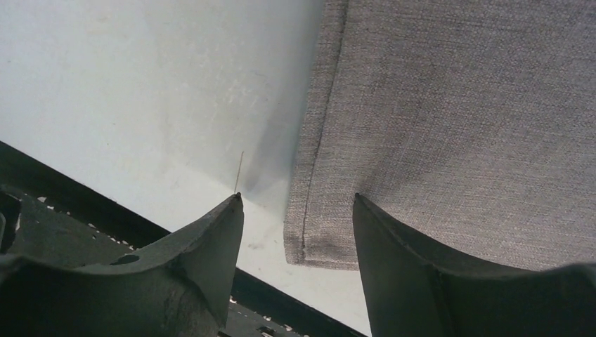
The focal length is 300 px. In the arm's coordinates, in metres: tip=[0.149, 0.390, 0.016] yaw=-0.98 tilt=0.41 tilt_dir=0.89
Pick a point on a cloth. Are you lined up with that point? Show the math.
Cloth: pixel (450, 126)
Going straight down, the gripper lands at: (298, 195)
Offset right in the image: about 0.065 m
Offset up in the image: about 0.041 m
Image right, in the arm's axes = (cos(yaw), sin(yaw)) = (cos(-0.98), sin(-0.98)) = (0.557, -0.830)
Image up, in the arm's axes = (-sin(yaw), cos(yaw)) = (0.830, 0.557)
Move = offset right * image right + offset up * image up = 0.065 * (0.557, -0.830) + 0.041 * (0.830, 0.557) = (0.070, -0.031) m
Target = tip + move = (0.149, 0.390) + (0.070, -0.031) = (0.219, 0.359) m
Distance to move = sqrt(0.070^2 + (-0.031)^2) = 0.077 m
Lined up (within 0.02 m)? 0.077 >= 0.02, so no
